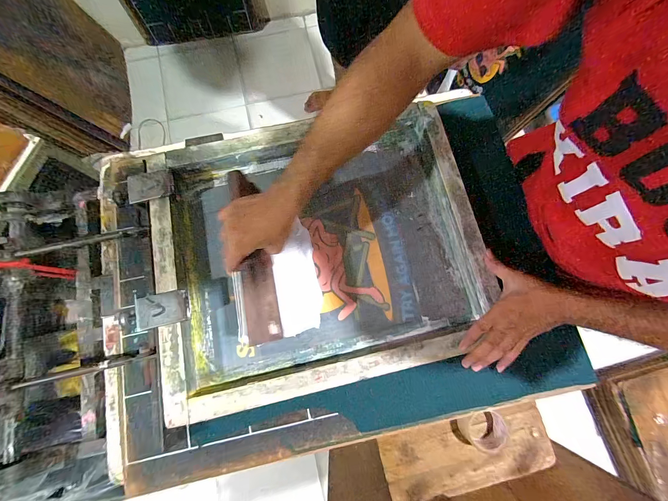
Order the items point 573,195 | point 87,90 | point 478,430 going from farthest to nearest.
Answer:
point 87,90
point 478,430
point 573,195

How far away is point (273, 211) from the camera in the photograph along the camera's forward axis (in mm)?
378

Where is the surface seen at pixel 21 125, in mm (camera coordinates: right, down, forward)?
(-1236, -496, 1118)

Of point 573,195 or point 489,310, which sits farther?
point 489,310

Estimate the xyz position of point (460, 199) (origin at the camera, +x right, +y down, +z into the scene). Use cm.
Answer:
(22.9, -9.1, 51.0)

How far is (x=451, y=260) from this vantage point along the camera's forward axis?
1.731 feet

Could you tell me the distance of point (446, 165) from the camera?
0.529 m

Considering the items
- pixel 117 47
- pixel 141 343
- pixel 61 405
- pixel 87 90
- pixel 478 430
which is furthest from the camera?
pixel 117 47

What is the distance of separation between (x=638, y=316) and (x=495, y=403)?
240 mm

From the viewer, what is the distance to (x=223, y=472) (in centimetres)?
45.4

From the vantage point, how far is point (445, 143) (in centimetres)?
53.9

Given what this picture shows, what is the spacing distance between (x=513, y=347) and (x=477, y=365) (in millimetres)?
63

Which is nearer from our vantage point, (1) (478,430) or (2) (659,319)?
(2) (659,319)

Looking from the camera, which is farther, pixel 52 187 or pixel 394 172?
pixel 52 187

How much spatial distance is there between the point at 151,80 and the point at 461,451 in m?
2.083

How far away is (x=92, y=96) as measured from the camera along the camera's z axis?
1.277m

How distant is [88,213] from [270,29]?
146.7cm

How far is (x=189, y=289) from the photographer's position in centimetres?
51.1

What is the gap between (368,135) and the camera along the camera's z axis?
1.152ft

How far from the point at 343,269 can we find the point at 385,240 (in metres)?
0.099

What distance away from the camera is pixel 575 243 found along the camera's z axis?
360mm

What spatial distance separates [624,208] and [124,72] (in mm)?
2036

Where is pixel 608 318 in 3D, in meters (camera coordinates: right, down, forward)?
(0.358, 0.088, 0.368)
